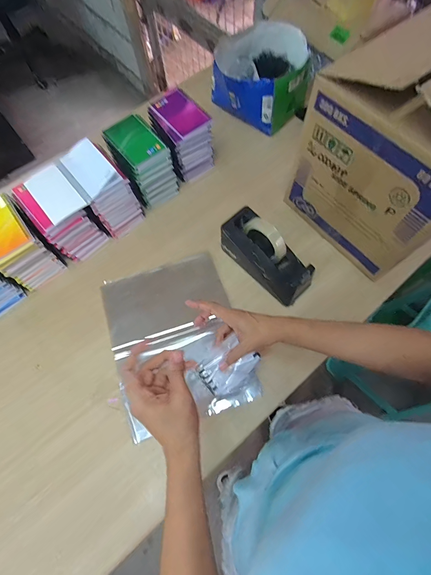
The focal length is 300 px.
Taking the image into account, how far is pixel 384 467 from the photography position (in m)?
0.212

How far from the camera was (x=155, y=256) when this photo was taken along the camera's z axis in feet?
2.514

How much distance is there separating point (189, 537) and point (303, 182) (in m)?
0.612

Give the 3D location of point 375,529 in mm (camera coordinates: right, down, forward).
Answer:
(105, 158, 189)

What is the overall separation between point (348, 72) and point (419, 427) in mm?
777

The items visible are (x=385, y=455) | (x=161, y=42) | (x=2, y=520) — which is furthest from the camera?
(x=161, y=42)

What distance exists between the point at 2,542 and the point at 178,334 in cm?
44.1

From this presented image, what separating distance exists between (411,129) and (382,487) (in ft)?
1.370

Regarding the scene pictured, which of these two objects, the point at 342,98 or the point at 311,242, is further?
the point at 311,242

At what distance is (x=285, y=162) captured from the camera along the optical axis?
2.278ft

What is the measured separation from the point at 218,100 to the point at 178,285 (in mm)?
580

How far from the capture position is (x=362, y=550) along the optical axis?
18.4 cm

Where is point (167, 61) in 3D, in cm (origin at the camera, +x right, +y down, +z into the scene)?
(-31.5, -148.2, 197.4)

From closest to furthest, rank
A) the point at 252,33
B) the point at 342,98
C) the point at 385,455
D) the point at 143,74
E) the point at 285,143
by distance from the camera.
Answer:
the point at 385,455 → the point at 342,98 → the point at 285,143 → the point at 252,33 → the point at 143,74

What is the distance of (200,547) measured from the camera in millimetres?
293

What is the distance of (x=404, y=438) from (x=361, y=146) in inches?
16.57

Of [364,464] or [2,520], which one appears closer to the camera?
[364,464]

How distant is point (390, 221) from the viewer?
505 mm

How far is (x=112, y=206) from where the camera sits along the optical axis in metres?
0.636

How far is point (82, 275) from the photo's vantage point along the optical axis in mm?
701

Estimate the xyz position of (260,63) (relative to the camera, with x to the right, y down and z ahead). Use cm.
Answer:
(12.1, -59.9, 80.7)

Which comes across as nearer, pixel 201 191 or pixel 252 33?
pixel 201 191

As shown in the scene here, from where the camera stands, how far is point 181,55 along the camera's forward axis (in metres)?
1.818
